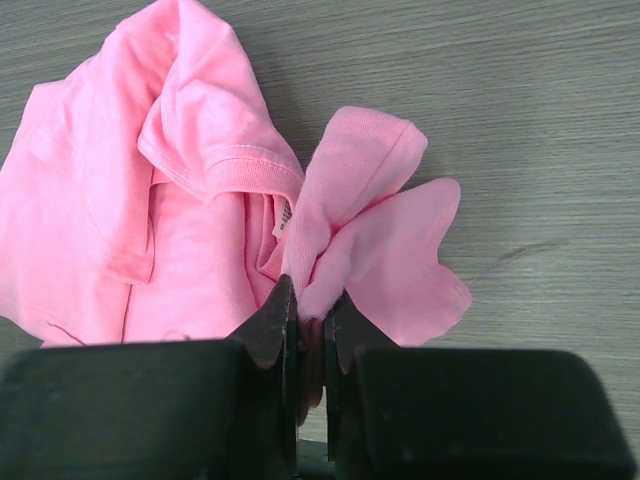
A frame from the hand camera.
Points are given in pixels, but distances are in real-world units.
A straight line from point (76, 144) to point (342, 243) would be 26.2 centimetres long.
When point (342, 243) and point (455, 94) are compared by camera distance, the farther is point (455, 94).
In camera coordinates, point (76, 144) has a depth of 29.9 centimetres.
In camera coordinates, point (325, 35) has a depth of 27.5 centimetres.
Point (623, 94) appears at a camera distance of 23.1 centimetres.
The camera is separated from point (517, 39) by 24.4 centimetres.
